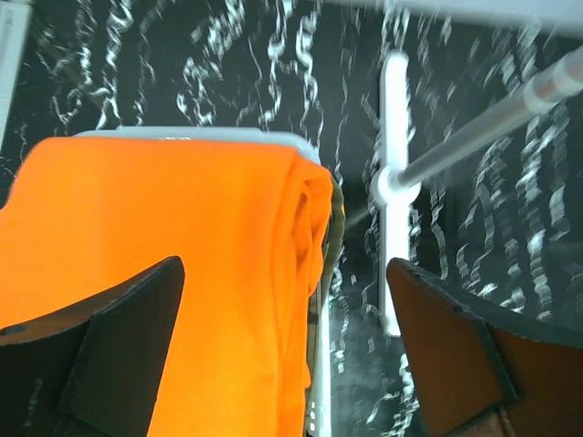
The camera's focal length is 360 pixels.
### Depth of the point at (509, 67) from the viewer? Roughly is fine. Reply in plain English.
In this image, the depth of the point at (509, 67) is roughly 0.53 m.

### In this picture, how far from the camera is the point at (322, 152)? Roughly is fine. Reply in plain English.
The point at (322, 152) lies at roughly 0.48 m from the camera.

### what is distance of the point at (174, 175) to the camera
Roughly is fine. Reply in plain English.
Seen from the camera, the point at (174, 175) lies at a depth of 0.31 m.

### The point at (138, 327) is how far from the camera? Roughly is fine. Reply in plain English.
Along the camera's viewing axis, the point at (138, 327) is 0.10 m out.

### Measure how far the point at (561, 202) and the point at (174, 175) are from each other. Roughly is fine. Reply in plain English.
The straight-line distance between the point at (561, 202) and the point at (174, 175) is 0.53 m.

